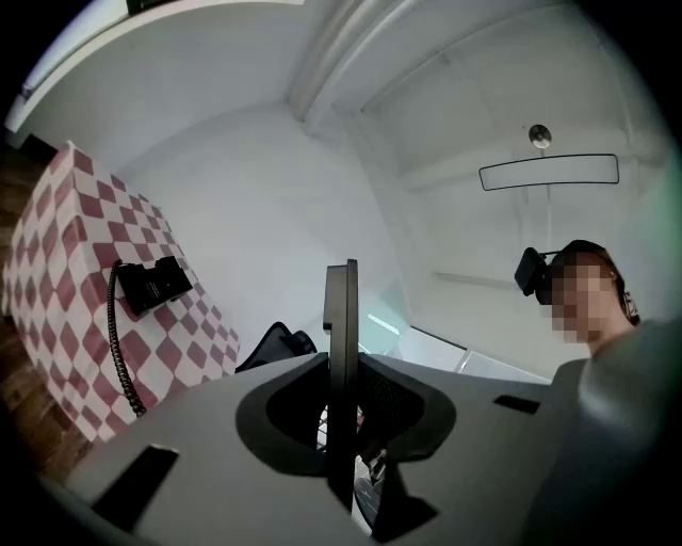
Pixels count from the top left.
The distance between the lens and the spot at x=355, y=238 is 5.6 ft.
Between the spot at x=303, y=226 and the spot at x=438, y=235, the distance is 6.8 ft.
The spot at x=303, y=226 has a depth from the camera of 4.6 ft.
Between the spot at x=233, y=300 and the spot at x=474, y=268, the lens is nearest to the spot at x=233, y=300.
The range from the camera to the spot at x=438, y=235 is 7.5 ft.
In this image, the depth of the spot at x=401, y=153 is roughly 6.3 ft.
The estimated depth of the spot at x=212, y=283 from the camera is 3.5 ft.
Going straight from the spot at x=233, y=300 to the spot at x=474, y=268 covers 10.0 ft.
